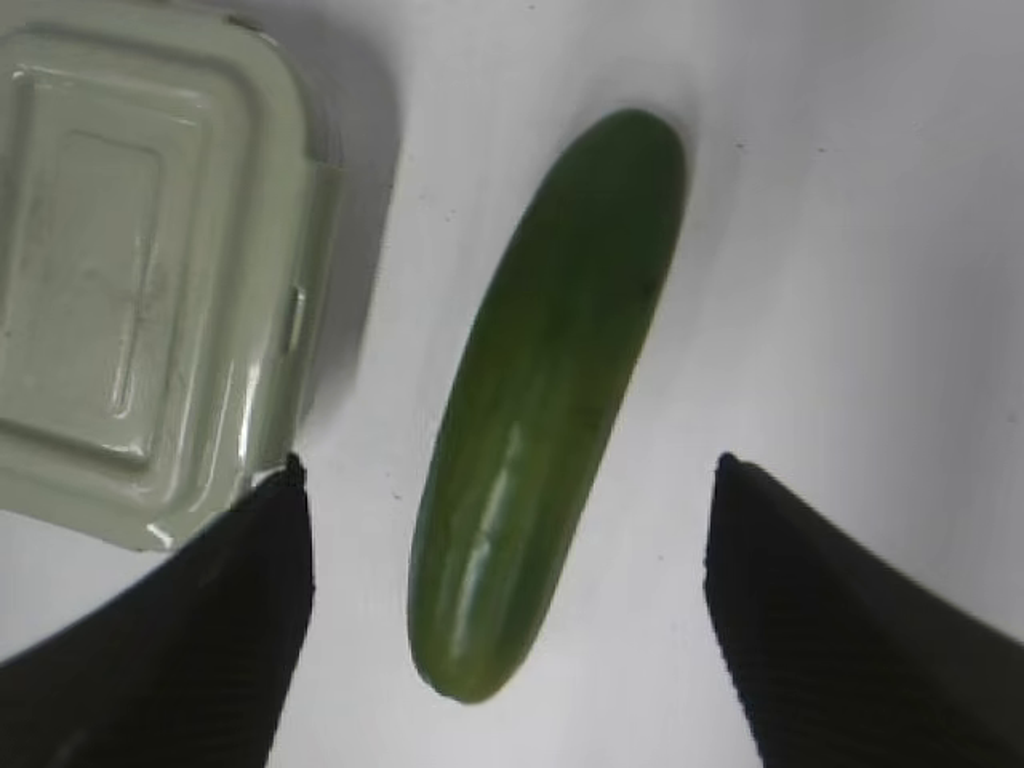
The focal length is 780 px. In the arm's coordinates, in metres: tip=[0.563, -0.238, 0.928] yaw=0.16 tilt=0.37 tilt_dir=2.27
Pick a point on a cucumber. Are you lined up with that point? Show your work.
Cucumber: pixel (552, 400)
Going straight down, the gripper lands at: (572, 405)
Error right in the image ≈ -0.006 m
Error up in the image ≈ 0.001 m
Image right, in the arm's axes = (cos(yaw), sin(yaw)) = (cos(0.16), sin(0.16)) = (0.987, 0.159)
Image up, in the arm's axes = (-sin(yaw), cos(yaw)) = (-0.159, 0.987)
Move = error right × image right + error up × image up = -0.006 × (0.987, 0.159) + 0.001 × (-0.159, 0.987) = (-0.006, 0.000) m
Goal = tip + move = (0.563, -0.238) + (-0.006, 0.000) = (0.557, -0.238) m
Length of the move = √((-0.006)² + 0.000²) = 0.006 m
Lined up (within 0.02 m)? 0.006 < 0.02, so yes
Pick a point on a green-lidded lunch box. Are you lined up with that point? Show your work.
Green-lidded lunch box: pixel (154, 272)
Going straight down, the gripper lands at: (572, 405)
Error right in the image ≈ -0.115 m
Error up in the image ≈ 0.037 m
Image right, in the arm's axes = (cos(yaw), sin(yaw)) = (cos(0.16), sin(0.16)) = (0.987, 0.159)
Image up, in the arm's axes = (-sin(yaw), cos(yaw)) = (-0.159, 0.987)
Move = error right × image right + error up × image up = -0.115 × (0.987, 0.159) + 0.037 × (-0.159, 0.987) = (-0.119, 0.018) m
Goal = tip + move = (0.563, -0.238) + (-0.119, 0.018) = (0.444, -0.220) m
Length of the move = √((-0.119)² + 0.018²) = 0.120 m
Lined up (within 0.02 m)? 0.120 ≥ 0.02, so no
